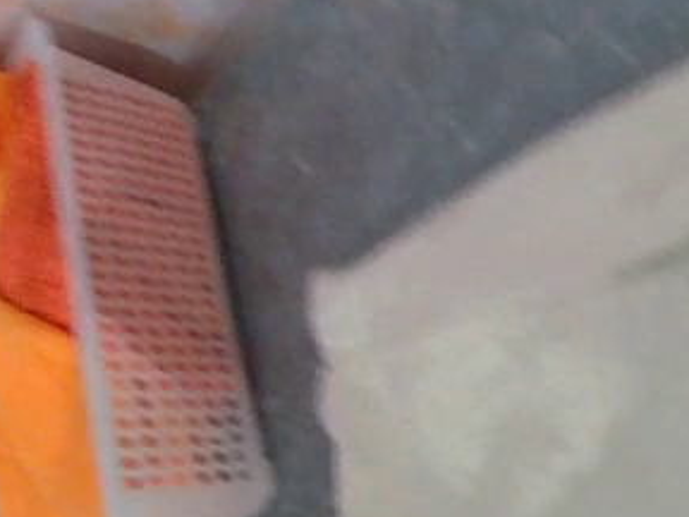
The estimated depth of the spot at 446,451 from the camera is 34.6 cm.
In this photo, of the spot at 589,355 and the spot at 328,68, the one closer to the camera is the spot at 589,355.
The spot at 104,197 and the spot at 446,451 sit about 28.1 cm from each other.
